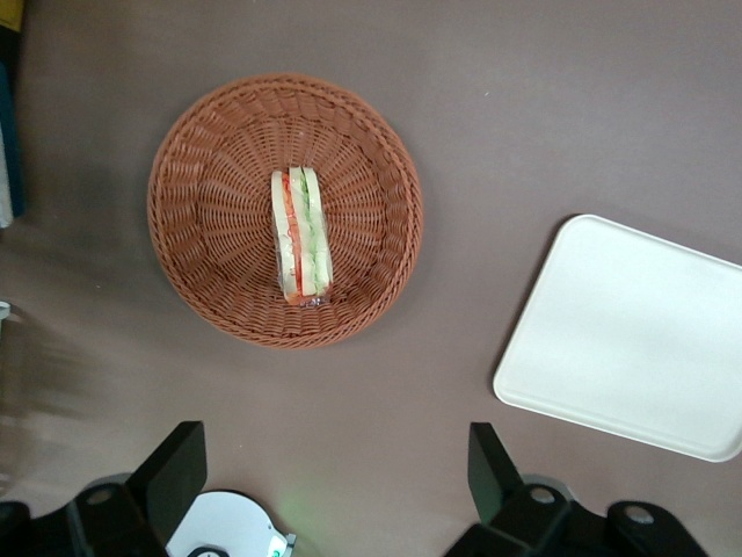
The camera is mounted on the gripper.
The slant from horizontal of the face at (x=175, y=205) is 58°.
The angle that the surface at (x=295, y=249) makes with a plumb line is 45°.
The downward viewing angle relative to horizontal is 75°.
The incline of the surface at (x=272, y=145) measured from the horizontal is 1°.
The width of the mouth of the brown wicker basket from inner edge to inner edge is 10.9 inches.
